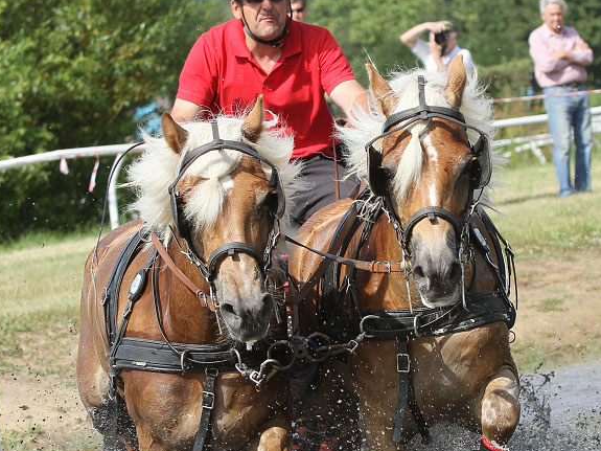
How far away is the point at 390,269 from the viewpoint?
30.8 ft

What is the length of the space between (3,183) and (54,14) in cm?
372

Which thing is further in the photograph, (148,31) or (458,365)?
(148,31)

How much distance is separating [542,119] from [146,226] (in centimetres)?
2167

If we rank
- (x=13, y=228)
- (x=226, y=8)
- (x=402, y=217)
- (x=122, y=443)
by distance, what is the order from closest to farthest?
(x=402, y=217) → (x=122, y=443) → (x=13, y=228) → (x=226, y=8)

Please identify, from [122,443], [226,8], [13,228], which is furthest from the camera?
[226,8]

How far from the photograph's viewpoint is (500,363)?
9.50 m

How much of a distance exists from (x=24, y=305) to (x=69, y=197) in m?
15.0

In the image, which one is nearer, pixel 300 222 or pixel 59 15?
pixel 300 222

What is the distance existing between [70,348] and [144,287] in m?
9.37

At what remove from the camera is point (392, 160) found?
29.2 feet

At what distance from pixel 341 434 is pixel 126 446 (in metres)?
1.16

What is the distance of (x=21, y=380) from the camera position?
701 inches

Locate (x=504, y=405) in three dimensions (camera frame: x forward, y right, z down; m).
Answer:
(8.99, 0.76, 0.67)

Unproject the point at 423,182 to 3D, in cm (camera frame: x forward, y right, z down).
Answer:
(862, 44, -15)

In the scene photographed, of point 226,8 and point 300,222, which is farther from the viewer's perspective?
point 226,8

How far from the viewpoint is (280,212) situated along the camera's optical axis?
340 inches

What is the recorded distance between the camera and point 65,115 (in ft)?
120

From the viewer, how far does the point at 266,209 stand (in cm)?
848

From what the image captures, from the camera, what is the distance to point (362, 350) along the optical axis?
9.72m

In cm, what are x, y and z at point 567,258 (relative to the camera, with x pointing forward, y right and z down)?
(2229, 245, 31)

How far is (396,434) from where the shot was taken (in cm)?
934

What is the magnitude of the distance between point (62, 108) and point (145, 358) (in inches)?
1070
